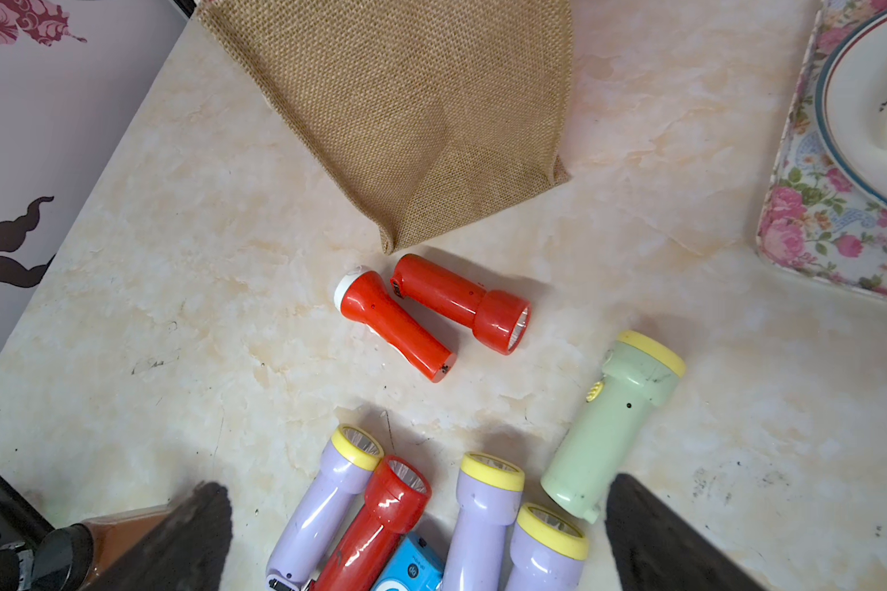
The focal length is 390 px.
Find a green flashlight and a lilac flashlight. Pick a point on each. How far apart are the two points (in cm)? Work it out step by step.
Green flashlight: pixel (644, 368), depth ≈ 25.8 cm
Lilac flashlight: pixel (353, 452), depth ≈ 30.0 cm
Gap in the image plane ≈ 21.4 cm
Depth gap = 30.0 - 25.8 = 4.2 cm
Total distance = √(gap in the image plane² + depth gap²) = √(21.4² + 4.2²) = 21.8 cm
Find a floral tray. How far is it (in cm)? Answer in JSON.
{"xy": [832, 236], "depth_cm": 28.4}
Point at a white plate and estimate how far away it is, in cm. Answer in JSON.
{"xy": [855, 66], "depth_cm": 29.8}
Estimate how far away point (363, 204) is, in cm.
32.9
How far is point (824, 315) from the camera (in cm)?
27.4
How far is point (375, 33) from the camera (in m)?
0.209
